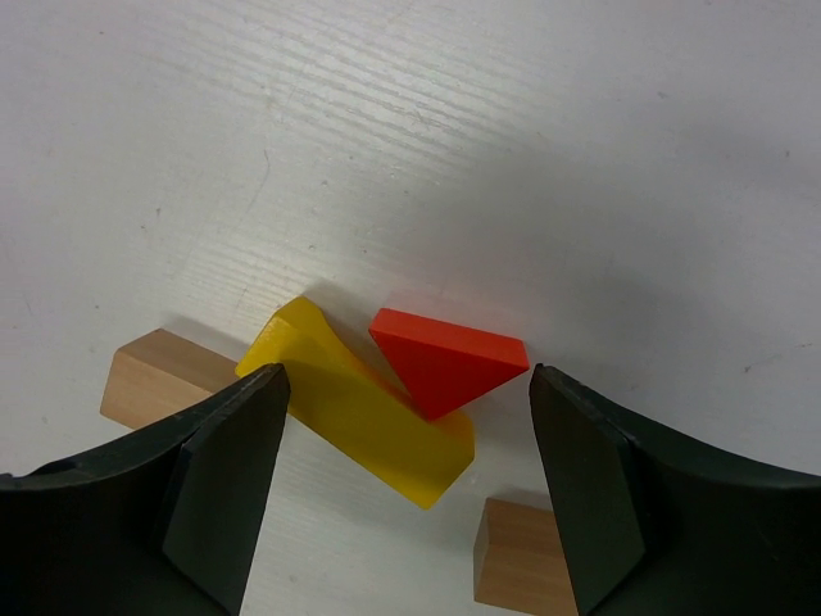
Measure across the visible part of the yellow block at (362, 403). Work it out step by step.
True size ≈ 7.4 cm
Opposite edges: (263, 330), (458, 474)
Size in the image = √((458 - 263)² + (474 - 330)²) = 242 px
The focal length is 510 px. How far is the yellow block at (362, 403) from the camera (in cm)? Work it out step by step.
Depth = focal length · true size / size in the image = 510 · 7.4 / 242 = 15.6 cm
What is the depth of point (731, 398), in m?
0.16
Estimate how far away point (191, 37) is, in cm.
15.4
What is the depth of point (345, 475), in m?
0.19
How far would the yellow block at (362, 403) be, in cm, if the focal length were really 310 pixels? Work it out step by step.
Depth = focal length · true size / size in the image = 310 · 7.4 / 242 = 9.5 cm
